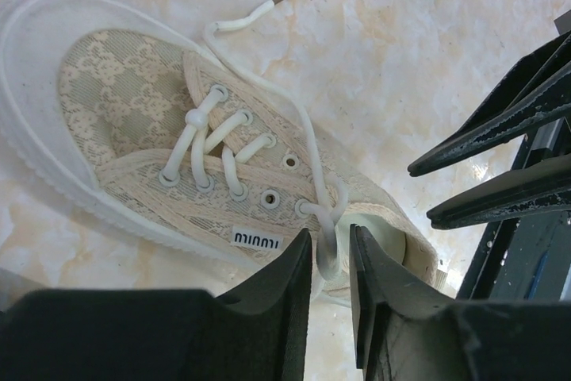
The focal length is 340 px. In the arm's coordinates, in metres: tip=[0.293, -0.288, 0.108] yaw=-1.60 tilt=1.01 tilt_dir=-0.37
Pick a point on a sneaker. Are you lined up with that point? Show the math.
Sneaker: pixel (140, 122)
Going straight down, the gripper lands at: (270, 225)
Gap right in the picture ≈ -0.078 m
Gap up in the picture ≈ 0.052 m
Picture right, in the arm's axes = (cos(yaw), sin(yaw)) = (cos(-1.60), sin(-1.60)) = (-0.029, -1.000)
Picture up, in the arm's axes = (-sin(yaw), cos(yaw)) = (1.000, -0.029)
Move = gap right × picture right + gap up × picture up = -0.078 × (-0.029, -1.000) + 0.052 × (1.000, -0.029) = (0.054, 0.076) m
New position = tip + move = (0.293, -0.288) + (0.054, 0.076) = (0.347, -0.212) m
Distance to move = √(0.054² + 0.076²) = 0.093 m
Lined up (within 0.02 m)? 0.093 ≥ 0.02, so no
